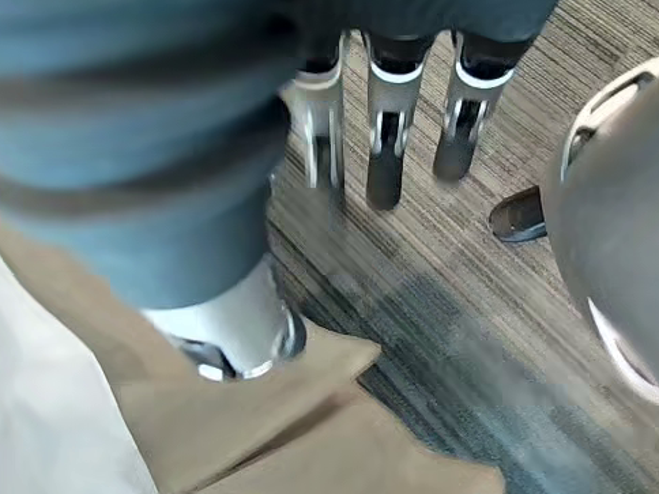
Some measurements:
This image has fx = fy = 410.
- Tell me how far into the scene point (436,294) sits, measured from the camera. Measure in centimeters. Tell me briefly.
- I'd say 61.6 cm.
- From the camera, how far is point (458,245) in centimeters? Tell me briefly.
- It's 61.2 cm away.
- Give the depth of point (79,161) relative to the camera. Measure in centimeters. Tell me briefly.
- It's roughly 5.2 cm from the lens.
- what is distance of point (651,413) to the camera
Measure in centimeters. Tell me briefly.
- Maybe 51.6 cm.
